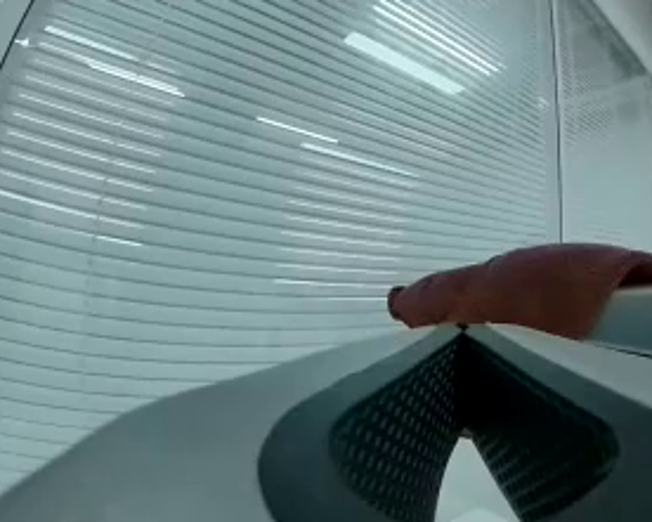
The range from the camera to the spot at (620, 152) is 858mm.
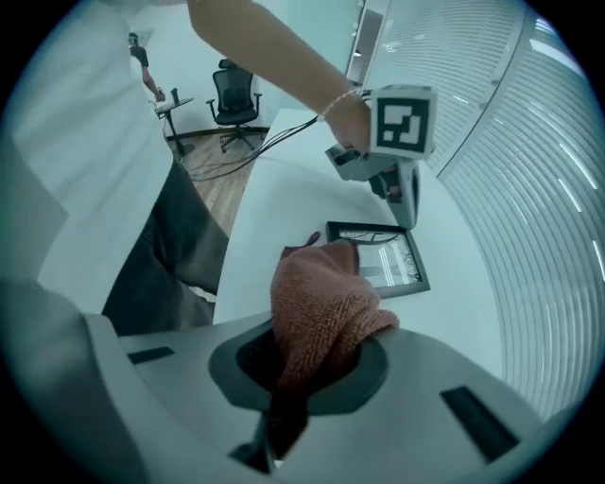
The range from the camera to the spot at (418, 228) is 253mm.
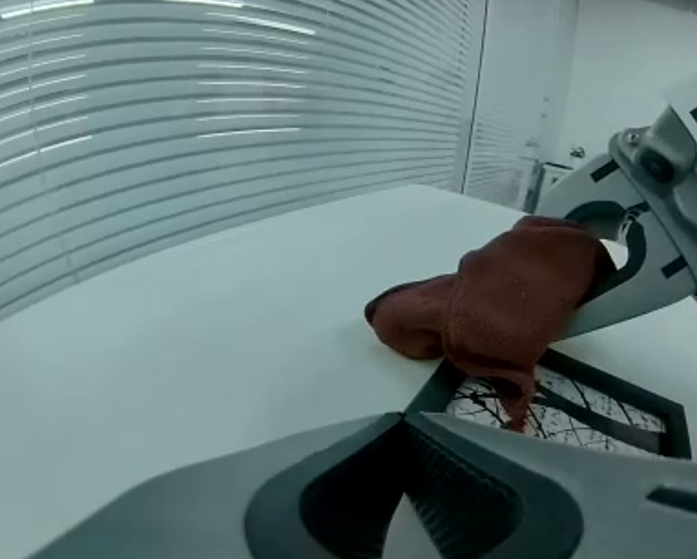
The range from the camera to the spot at (546, 289) is 114mm.
